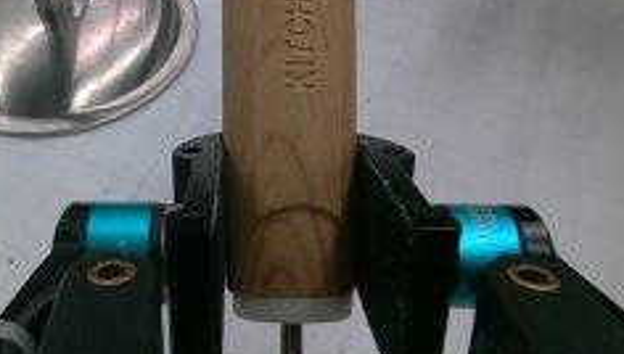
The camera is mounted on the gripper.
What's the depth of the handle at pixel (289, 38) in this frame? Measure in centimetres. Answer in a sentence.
The camera's distance to the handle at pixel (289, 38) comes out to 8.7 centimetres.
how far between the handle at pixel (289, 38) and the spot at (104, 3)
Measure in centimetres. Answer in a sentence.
Measured in 3D, the distance from the handle at pixel (289, 38) to the spot at (104, 3) is 25.6 centimetres.
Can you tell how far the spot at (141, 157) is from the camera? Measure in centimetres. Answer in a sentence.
The distance from the camera to the spot at (141, 157) is 25.8 centimetres.
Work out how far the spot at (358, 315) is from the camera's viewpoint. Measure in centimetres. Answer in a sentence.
The spot at (358, 315) lies at roughly 22.8 centimetres from the camera.
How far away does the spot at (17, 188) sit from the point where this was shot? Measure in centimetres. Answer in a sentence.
The spot at (17, 188) has a depth from the camera of 24.0 centimetres.
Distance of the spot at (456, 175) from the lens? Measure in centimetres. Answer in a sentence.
From where the picture was taken, the spot at (456, 175) is about 27.5 centimetres away.
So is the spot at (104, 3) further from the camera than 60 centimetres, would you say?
no
